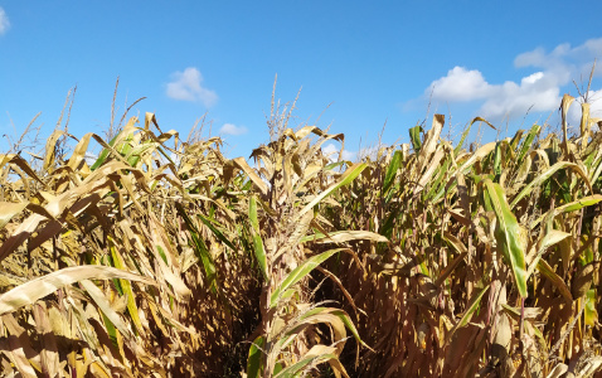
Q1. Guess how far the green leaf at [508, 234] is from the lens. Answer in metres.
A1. 2.621 metres

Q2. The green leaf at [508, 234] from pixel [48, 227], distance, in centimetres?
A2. 165.2 centimetres

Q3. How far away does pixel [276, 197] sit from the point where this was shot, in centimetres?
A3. 327.7 centimetres

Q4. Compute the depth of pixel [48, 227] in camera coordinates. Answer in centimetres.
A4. 251.3 centimetres

